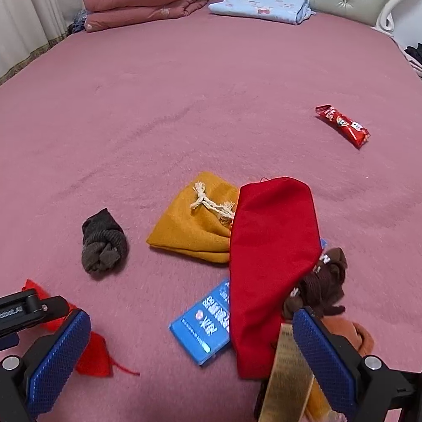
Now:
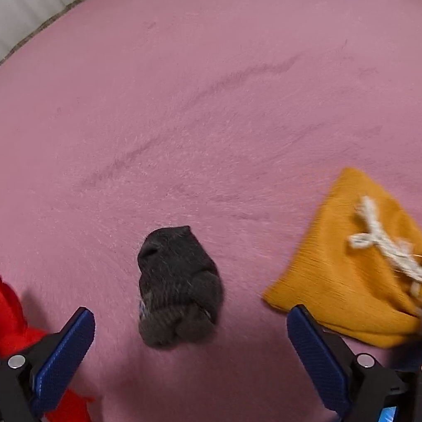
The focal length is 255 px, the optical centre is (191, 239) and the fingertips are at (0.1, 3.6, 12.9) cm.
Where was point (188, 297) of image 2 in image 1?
[104, 237]
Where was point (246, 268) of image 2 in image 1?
[141, 232]
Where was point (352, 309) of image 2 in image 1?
[192, 239]
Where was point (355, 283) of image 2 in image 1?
[195, 226]
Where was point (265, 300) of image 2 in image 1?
[148, 243]
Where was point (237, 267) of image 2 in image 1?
[136, 232]
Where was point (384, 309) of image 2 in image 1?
[211, 236]
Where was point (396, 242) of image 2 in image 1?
[220, 202]
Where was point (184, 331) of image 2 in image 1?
[103, 258]
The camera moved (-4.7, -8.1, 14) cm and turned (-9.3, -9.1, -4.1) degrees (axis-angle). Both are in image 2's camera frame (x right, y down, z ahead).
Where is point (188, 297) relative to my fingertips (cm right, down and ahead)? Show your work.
Same point in image 1: (104, 237)
Lens distortion: small
Corrected for the turn = (104, 237) rotated by (9.3, 9.1, 4.1) degrees = (148, 191)
Shift in y = 191 - 297 = -106 px
Pixels from centre = 191 - 239 = -48 px
Depth = (focal length * move down - pixels from centre * move ahead) / shift = (255 * (-8.1) - (-48) * 14) / (-106) = (-2065.5 - (-672)) / (-106) = -1393.5 / (-106) = 13.1 cm
Right of the camera = (x - centre x) * depth / focal length = (188 - 191) * 13.1 / 255 = -0.2 cm
Down from the camera = (y - centre y) * depth / focal length = (297 - 239) * 13.1 / 255 = 3.0 cm
Offset = (right, down, depth) - fingertips = (-0.2, 3.0, 13.1) - (0.1, 3.6, 12.9) = (-0.3, -0.6, 0.2) cm
If I closed now, would that point be between the fingertips? yes
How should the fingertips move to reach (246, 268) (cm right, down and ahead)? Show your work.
Same point in image 1: (141, 232)
Lens distortion: small
Corrected for the turn = (141, 232) rotated by (9.3, 9.1, 4.1) degrees = (184, 188)
Shift in y = 188 - 268 = -80 px
Pixels from centre = 188 - 239 = -51 px
Depth = (focal length * move down - pixels from centre * move ahead) / shift = (255 * (-8.1) - (-51) * 14) / (-80) = (-2065.5 - (-714)) / (-80) = -1351.5 / (-80) = 16.9 cm
Right of the camera = (x - centre x) * depth / focal length = (246 - 191) * 16.9 / 255 = 3.6 cm
Down from the camera = (y - centre y) * depth / focal length = (268 - 239) * 16.9 / 255 = 1.9 cm
Offset = (right, down, depth) - fingertips = (3.6, 1.9, 16.9) - (0.1, 3.6, 12.9) = (3.5, -1.7, 4.0) cm
If I closed now, would that point be between the fingertips? no
